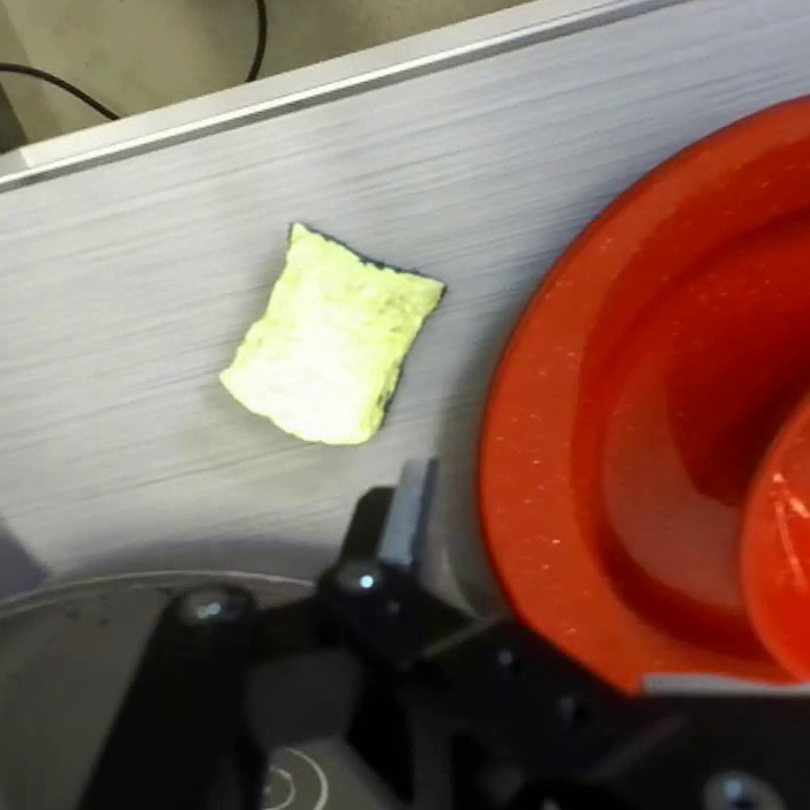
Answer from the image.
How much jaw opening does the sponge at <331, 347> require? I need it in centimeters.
4.9 cm

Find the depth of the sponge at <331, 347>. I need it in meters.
0.286 m

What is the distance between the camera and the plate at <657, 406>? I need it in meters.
0.301 m

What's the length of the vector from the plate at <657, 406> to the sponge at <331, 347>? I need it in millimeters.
115 mm

